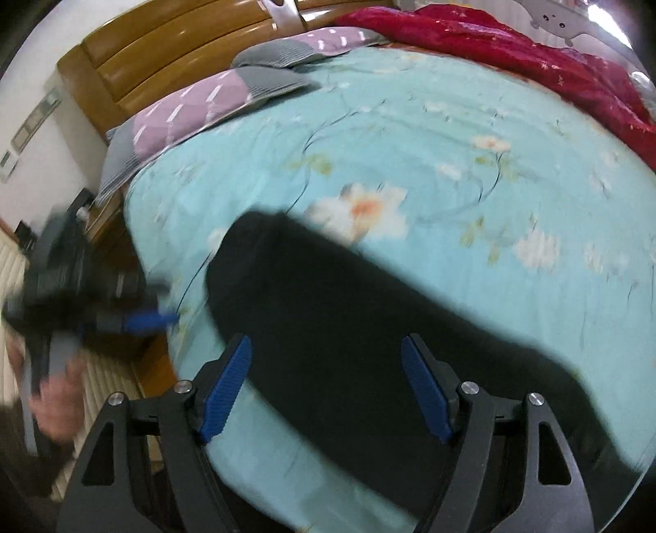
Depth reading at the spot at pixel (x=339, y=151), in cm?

31.3 cm

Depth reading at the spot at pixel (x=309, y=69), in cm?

57.8 cm

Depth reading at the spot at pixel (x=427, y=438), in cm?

13.4 cm

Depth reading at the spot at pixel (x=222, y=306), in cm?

22.6 cm

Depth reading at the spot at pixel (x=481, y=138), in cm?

28.2 cm

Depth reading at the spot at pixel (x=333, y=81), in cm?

47.6 cm

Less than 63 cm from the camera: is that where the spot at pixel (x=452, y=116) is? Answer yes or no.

Yes

